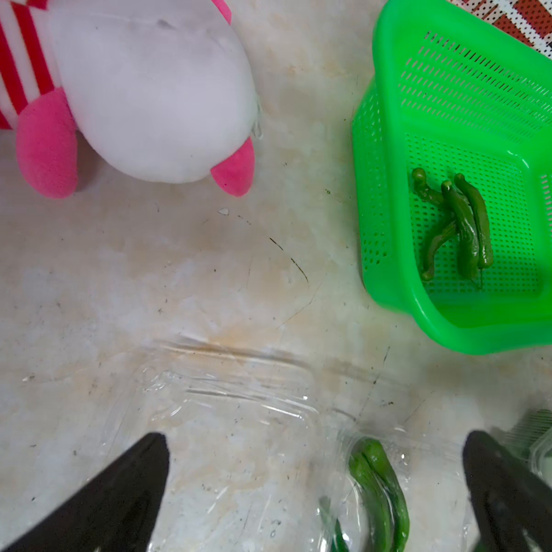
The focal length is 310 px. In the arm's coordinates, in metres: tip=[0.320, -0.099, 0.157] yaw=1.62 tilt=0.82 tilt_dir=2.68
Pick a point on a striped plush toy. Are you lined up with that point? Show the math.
Striped plush toy: pixel (135, 71)
Going straight down, the gripper lands at: (219, 392)
Gap right in the image: about -0.067 m
Gap up in the image: about 0.158 m
Image right, in the arm's axes = (cos(yaw), sin(yaw)) = (cos(1.62), sin(1.62)) = (-0.049, 0.999)
Image up, in the arm's axes = (-sin(yaw), cos(yaw)) = (-0.999, -0.049)
Move = gap right * image right + gap up * image up = -0.067 * (-0.049, 0.999) + 0.158 * (-0.999, -0.049) = (-0.155, -0.075) m
New position = tip + move = (0.320, -0.099) + (-0.155, -0.075) = (0.165, -0.174) m
Length of the move = sqrt((-0.155)^2 + (-0.075)^2) = 0.172 m
Lined up (within 0.02 m)? 0.172 >= 0.02, so no
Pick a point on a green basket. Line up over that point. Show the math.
Green basket: pixel (470, 106)
Going straight down, the gripper lands at: (219, 392)
Gap right in the image: about 0.247 m
Gap up in the image: about 0.276 m
Image right, in the arm's axes = (cos(yaw), sin(yaw)) = (cos(1.62), sin(1.62)) = (-0.049, 0.999)
Image up, in the arm's axes = (-sin(yaw), cos(yaw)) = (-0.999, -0.049)
Move = gap right * image right + gap up * image up = 0.247 * (-0.049, 0.999) + 0.276 * (-0.999, -0.049) = (-0.288, 0.233) m
New position = tip + move = (0.320, -0.099) + (-0.288, 0.233) = (0.032, 0.134) m
Length of the move = sqrt((-0.288)^2 + 0.233^2) = 0.370 m
Lined up before moving (within 0.02 m)? 0.370 >= 0.02, so no
